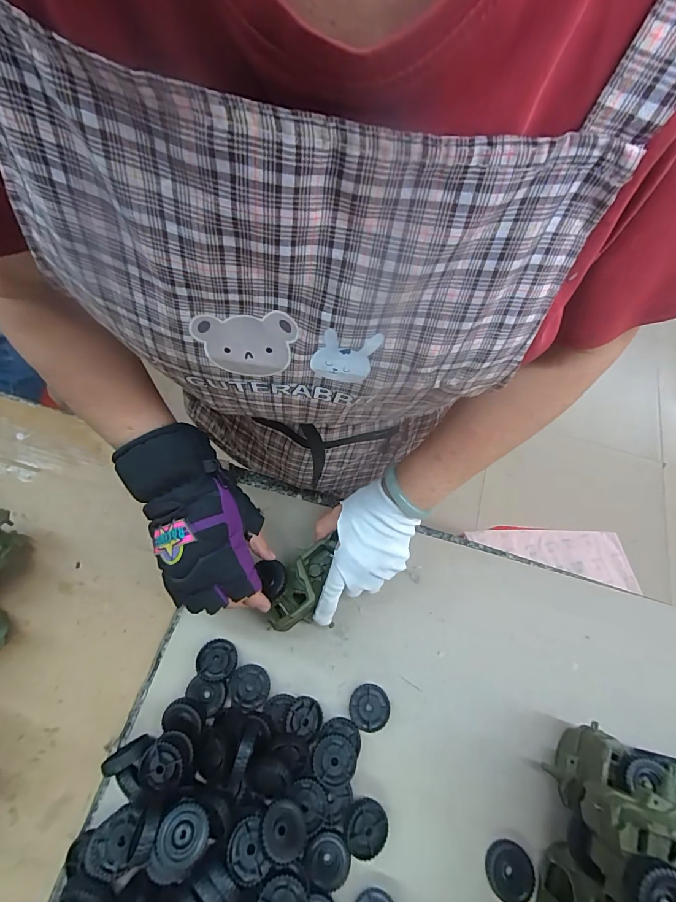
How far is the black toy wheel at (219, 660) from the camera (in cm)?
43.7
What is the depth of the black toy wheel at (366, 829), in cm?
37.7
